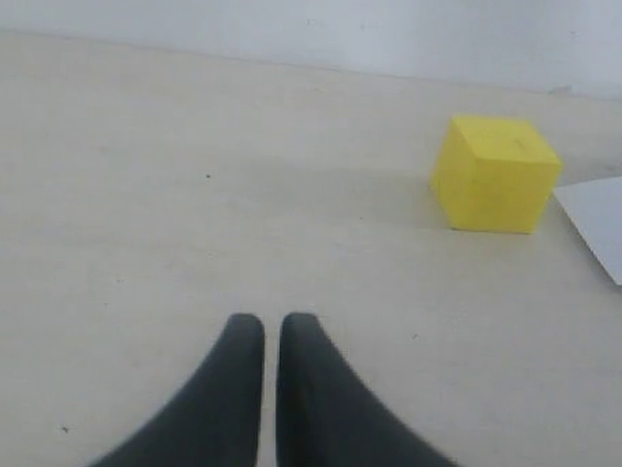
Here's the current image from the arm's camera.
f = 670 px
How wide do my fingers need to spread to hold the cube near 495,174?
3 in
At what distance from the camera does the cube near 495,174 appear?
18 in
